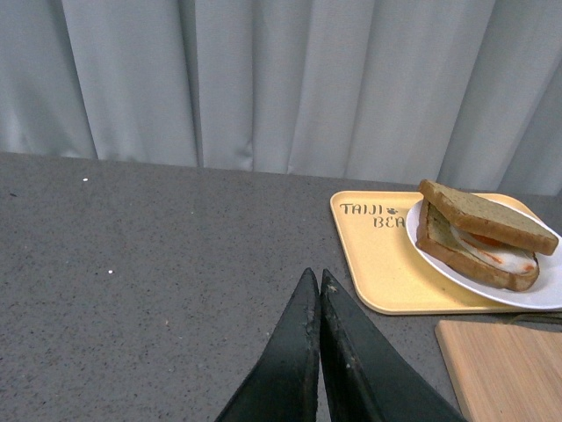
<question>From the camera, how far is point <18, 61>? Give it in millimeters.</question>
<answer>approximately 505 mm</answer>
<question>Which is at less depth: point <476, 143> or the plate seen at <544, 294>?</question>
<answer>the plate seen at <544, 294></answer>
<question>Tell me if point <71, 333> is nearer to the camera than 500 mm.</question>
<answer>yes</answer>
